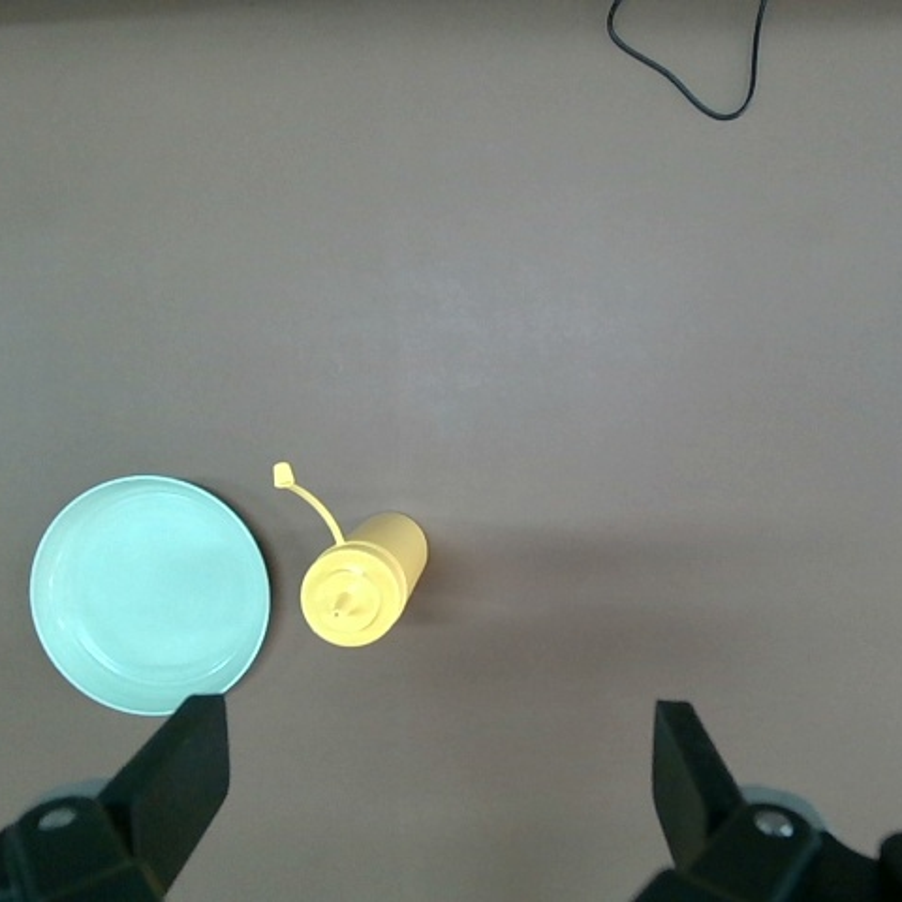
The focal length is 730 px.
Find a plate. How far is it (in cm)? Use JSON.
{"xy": [149, 581], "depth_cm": 60.8}
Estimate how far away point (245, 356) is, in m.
0.60
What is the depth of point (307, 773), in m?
0.62
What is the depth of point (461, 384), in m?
0.60
